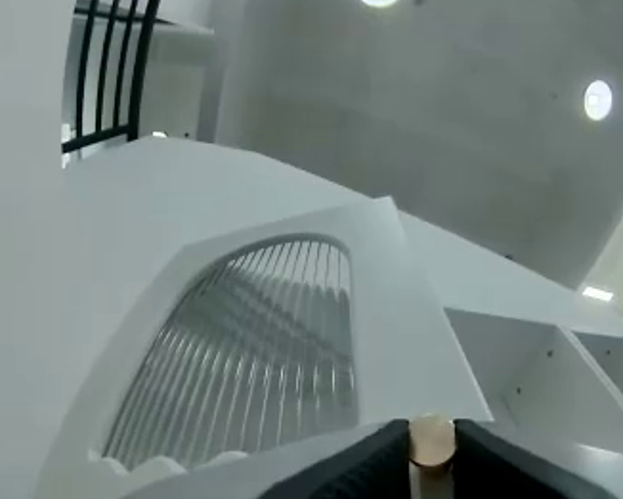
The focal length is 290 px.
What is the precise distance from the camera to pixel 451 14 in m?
3.149

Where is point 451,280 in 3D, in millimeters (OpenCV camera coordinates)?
(535, 115, 1021)

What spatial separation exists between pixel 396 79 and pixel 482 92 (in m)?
1.302

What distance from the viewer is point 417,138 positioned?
13.683 feet

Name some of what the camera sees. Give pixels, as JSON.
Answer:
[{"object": "white cabinet door", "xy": [247, 350]}, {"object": "knob", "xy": [432, 442]}]

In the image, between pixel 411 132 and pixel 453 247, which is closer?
pixel 453 247

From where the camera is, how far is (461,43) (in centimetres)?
330.5

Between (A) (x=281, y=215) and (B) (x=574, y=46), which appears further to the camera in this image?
(B) (x=574, y=46)

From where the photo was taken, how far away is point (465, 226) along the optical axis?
4568 mm

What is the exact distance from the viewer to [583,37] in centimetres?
252.2

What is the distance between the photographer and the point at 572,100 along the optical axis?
9.887 feet

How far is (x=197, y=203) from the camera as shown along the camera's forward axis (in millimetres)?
1214

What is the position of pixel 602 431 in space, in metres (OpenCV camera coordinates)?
(0.446, 0.303, 0.247)

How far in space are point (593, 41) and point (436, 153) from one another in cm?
315.5

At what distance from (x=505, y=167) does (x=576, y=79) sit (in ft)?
6.128

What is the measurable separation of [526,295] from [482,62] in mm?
4018

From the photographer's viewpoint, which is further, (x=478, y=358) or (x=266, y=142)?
(x=266, y=142)

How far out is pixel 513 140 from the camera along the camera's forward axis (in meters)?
3.701
